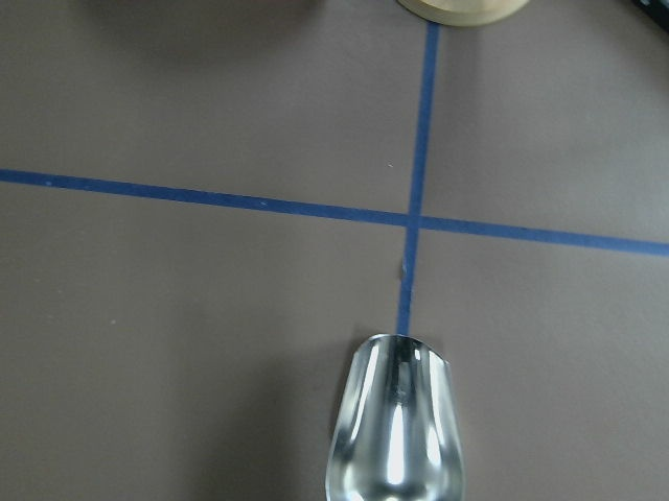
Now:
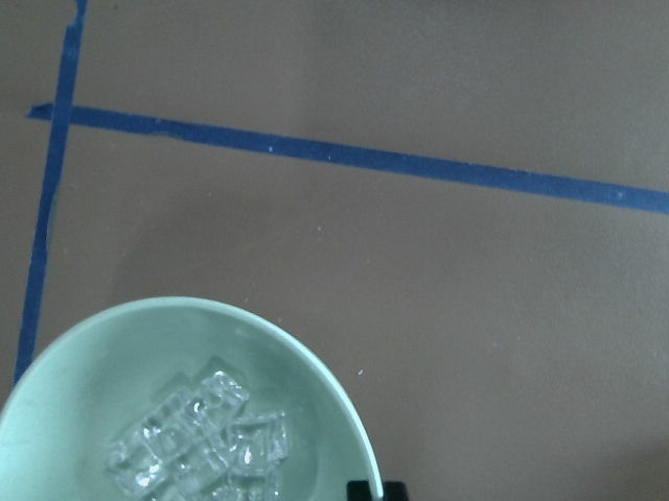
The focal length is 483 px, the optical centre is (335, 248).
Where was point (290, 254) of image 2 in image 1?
[63, 249]
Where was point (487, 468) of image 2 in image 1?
[192, 377]
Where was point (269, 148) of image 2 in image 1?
[48, 182]
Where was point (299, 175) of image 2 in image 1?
[68, 199]
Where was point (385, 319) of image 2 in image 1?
[125, 287]
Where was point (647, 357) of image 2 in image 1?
[284, 301]
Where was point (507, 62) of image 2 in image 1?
[193, 126]
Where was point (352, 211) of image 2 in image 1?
[102, 220]
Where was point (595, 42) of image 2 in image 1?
[244, 113]
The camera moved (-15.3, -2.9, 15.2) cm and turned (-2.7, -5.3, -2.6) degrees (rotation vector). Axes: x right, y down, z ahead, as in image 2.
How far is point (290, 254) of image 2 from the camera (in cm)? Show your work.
Same point in image 1: (63, 249)
Lens distortion: small
Corrected for the turn = (63, 249) rotated by (2.7, 5.3, 2.6) degrees = (119, 216)
Parallax in x = 119 - 290 = -171 px
Pixels from centre = 119 - 335 = -216 px
Depth = (focal length * move right - pixels from centre * move ahead) / parallax = (483 * (-15.3) - (-216) * 15.2) / (-171) = (-7389.9 - (-3283.2)) / (-171) = -4106.7 / (-171) = 24.0 cm
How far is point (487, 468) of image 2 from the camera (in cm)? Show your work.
Same point in image 1: (192, 377)
Lens distortion: small
Corrected for the turn = (192, 377) rotated by (2.7, 5.3, 2.6) degrees = (236, 345)
Parallax in x = 236 - 487 = -251 px
Pixels from centre = 236 - 335 = -99 px
Depth = (focal length * move right - pixels from centre * move ahead) / parallax = (483 * (-15.3) - (-99) * 15.2) / (-251) = (-7389.9 - (-1504.8)) / (-251) = -5885.1 / (-251) = 23.4 cm
